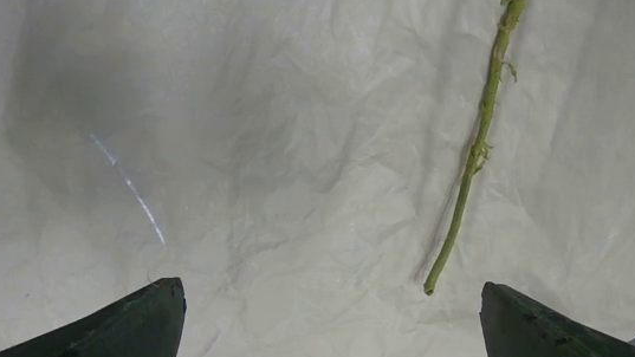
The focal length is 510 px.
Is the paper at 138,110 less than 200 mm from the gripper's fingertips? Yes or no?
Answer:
yes
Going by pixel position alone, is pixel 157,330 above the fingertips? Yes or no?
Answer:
no
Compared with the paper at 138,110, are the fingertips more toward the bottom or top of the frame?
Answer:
bottom
